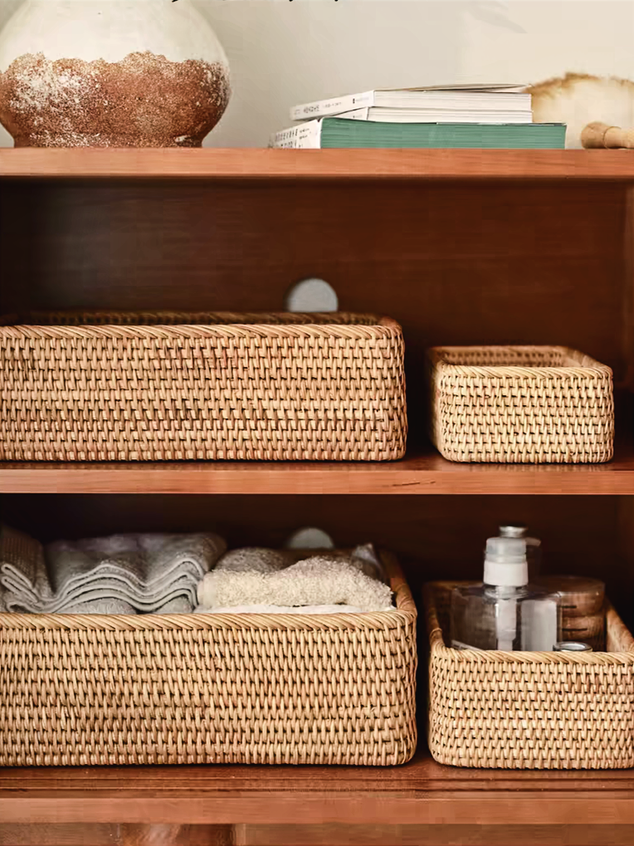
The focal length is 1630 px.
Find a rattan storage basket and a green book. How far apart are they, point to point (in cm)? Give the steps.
Rattan storage basket: pixel (521, 404), depth ~ 146.3 cm
Green book: pixel (418, 135), depth ~ 142.1 cm
Offset across the image ~ 25.2 cm
Depth offset = 146.3 - 142.1 = 4.2 cm
Total distance = sqrt(offset across the image**2 + depth offset**2) = sqrt(25.2**2 + 4.2**2) = 25.5 cm
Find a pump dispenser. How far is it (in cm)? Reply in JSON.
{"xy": [504, 605], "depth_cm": 149.5}
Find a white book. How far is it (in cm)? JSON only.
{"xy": [421, 100], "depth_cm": 141.9}
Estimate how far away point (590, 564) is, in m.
1.722
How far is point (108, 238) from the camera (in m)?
1.674
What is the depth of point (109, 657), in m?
1.481
